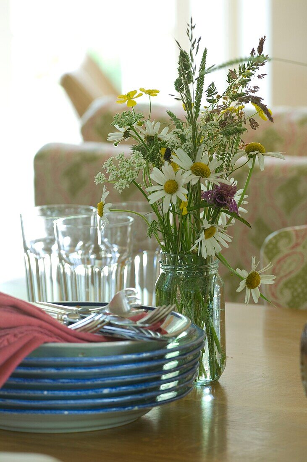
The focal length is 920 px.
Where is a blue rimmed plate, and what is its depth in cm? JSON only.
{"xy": [96, 382], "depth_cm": 81.3}
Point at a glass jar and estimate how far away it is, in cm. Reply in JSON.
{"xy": [198, 305], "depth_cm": 94.2}
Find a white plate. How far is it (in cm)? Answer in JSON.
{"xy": [166, 352], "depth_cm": 83.9}
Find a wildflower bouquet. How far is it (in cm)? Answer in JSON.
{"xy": [195, 185], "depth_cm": 93.4}
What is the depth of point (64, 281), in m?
1.225
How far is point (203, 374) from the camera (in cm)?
95.9
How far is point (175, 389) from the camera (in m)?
0.851
